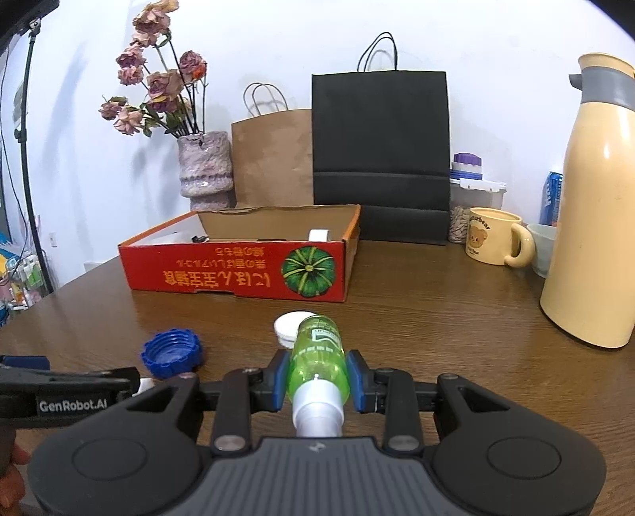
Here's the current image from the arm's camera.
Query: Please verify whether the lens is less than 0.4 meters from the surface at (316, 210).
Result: no
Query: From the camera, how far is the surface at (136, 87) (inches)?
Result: About 25.9 inches.
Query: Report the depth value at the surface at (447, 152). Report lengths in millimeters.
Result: Its depth is about 443 millimeters.
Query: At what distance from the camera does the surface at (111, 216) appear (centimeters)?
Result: The camera is 91.3 centimeters from the surface at (111, 216).
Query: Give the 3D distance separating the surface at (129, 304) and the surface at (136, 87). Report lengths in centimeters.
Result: My estimate is 81.4 centimeters.
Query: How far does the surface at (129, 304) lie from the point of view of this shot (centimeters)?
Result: Maybe 34.8 centimeters.
